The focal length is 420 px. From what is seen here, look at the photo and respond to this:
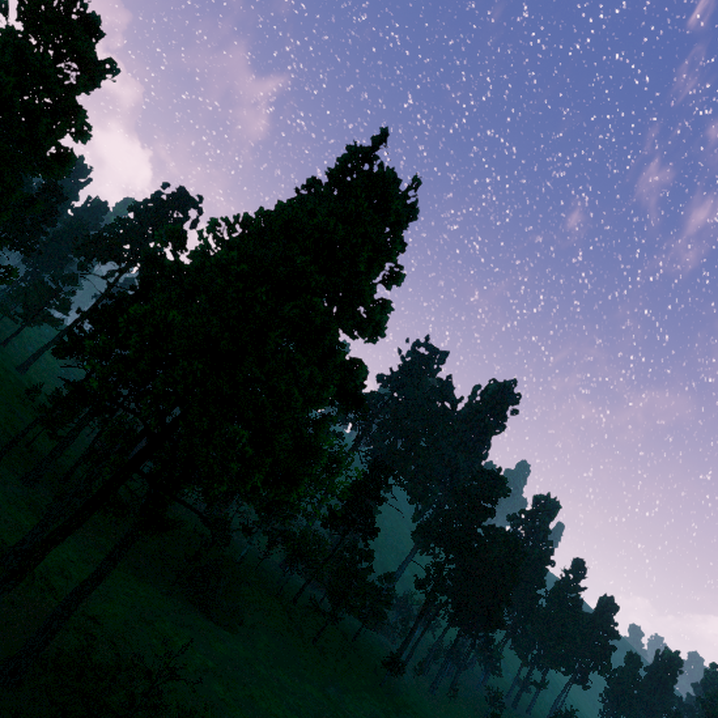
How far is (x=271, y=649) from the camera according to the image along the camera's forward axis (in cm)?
4627

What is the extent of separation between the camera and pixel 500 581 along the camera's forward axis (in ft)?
242

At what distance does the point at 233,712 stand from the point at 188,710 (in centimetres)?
493

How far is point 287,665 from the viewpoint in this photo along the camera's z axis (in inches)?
1797

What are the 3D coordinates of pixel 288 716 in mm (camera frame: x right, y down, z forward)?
(-6250, 31477, 35602)

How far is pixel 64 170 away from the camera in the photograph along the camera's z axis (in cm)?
1820

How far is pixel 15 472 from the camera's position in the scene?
40.3 meters

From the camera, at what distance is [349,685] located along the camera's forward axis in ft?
170

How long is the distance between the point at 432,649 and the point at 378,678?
21523 millimetres

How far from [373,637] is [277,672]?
3341 cm

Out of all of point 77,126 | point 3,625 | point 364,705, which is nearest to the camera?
point 77,126

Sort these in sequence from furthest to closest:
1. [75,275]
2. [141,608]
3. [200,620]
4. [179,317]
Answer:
[75,275], [200,620], [141,608], [179,317]

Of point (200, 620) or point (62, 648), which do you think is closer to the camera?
point (62, 648)

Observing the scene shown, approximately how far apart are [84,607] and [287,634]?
96.3 ft

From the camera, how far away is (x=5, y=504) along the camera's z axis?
33061mm

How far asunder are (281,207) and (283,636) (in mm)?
53411

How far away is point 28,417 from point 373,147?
60.8 meters

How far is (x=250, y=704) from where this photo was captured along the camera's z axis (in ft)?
108

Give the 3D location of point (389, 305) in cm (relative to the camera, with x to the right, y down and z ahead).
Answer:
(132, -239, 1875)

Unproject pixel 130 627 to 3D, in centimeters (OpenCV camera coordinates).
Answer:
(-1772, 2071, 3117)

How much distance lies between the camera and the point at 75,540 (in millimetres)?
38617

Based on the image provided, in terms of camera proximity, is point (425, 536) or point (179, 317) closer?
point (179, 317)
